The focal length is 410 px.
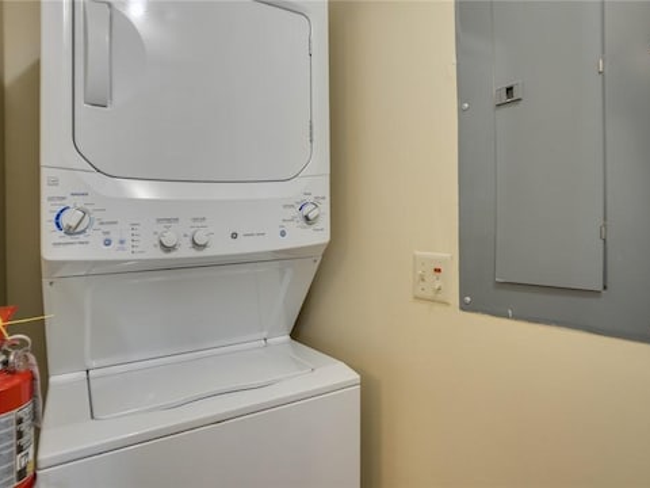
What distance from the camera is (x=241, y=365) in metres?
1.27

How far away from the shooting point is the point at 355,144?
1439 mm

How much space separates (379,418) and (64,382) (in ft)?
3.14

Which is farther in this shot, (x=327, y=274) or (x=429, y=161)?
(x=327, y=274)

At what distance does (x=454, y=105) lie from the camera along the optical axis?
1.12 m

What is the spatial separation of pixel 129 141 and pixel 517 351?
3.59 feet

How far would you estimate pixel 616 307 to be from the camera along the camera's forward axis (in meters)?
0.82

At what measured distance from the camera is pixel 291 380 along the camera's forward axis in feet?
3.79

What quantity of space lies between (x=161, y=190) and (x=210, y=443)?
2.07ft

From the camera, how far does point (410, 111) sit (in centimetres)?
124

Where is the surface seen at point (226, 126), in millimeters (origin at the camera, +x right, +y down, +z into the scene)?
(-269, -323, 1136)

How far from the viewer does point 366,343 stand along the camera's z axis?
56.0 inches

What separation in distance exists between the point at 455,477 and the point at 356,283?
661 mm

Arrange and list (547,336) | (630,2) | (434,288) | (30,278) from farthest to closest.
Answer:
(30,278) > (434,288) > (547,336) > (630,2)

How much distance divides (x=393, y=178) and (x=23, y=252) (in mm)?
1330

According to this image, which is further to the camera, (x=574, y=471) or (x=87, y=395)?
(x=87, y=395)

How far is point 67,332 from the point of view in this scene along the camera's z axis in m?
1.13

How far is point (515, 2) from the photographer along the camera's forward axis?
3.17ft

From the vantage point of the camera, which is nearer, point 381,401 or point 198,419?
point 198,419

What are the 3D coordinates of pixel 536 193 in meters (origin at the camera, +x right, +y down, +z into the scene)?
(0.50, -0.12, 0.94)

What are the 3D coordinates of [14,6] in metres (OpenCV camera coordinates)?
(-1.09, -0.84, 1.49)

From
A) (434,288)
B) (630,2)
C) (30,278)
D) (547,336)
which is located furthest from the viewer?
(30,278)

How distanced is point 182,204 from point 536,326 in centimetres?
94
